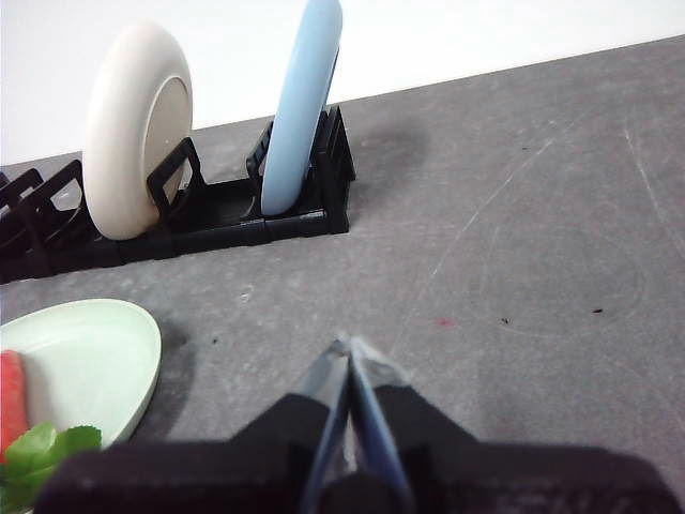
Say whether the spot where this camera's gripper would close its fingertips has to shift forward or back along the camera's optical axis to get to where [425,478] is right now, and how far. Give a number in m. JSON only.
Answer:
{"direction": "back", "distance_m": 0.073}

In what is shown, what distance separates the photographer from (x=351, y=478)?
9.1 cm

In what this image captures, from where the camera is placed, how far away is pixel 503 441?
0.230 m

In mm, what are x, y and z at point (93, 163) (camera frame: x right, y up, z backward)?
(-196, 70, -370)

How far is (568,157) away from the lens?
44.1 centimetres

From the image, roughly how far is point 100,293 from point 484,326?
12.97 inches

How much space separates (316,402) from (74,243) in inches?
18.52

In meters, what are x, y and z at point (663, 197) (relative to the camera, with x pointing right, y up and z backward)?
(0.232, 0.043, -0.360)

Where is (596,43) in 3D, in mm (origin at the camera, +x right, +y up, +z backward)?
(337, 291, -664)

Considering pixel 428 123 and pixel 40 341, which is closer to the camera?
pixel 40 341

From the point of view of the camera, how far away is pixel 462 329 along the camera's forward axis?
0.295 m

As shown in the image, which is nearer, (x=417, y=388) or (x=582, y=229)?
(x=417, y=388)

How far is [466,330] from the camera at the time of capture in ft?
0.963

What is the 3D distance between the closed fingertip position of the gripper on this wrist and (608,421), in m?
0.160

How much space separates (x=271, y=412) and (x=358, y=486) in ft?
0.067

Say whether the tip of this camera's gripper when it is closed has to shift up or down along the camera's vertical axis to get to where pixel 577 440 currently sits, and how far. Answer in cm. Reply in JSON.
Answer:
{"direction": "down", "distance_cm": 5.9}

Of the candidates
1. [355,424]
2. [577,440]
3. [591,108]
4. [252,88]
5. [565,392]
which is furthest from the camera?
[252,88]

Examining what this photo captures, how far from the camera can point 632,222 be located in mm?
344

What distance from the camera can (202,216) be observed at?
50.3 centimetres

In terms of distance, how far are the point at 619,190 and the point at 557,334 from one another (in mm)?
171

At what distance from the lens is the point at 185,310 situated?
1.242 ft

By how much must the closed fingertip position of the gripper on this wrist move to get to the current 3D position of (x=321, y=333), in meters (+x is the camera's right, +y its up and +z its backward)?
(-0.019, -0.026, -0.187)

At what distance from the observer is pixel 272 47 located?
0.712 meters

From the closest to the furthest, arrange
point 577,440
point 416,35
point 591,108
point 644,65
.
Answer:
1. point 577,440
2. point 591,108
3. point 644,65
4. point 416,35

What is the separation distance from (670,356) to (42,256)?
509mm

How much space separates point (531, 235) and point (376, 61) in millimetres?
452

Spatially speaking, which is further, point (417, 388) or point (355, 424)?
point (417, 388)
